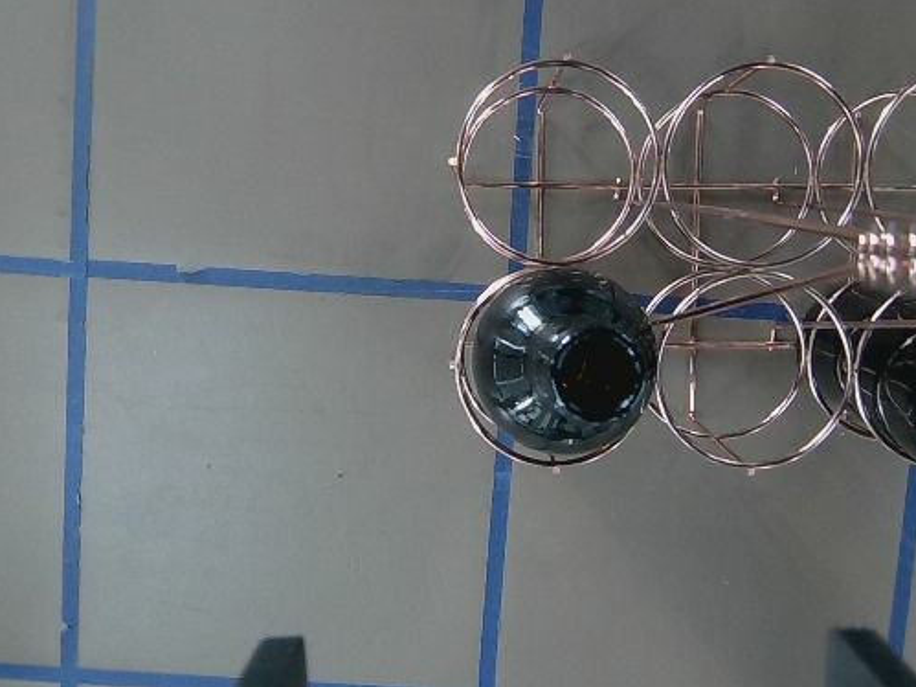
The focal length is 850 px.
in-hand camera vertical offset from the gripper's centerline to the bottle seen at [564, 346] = 50 mm up
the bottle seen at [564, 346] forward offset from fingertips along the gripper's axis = 71 mm
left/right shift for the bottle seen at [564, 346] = 5 mm to the right
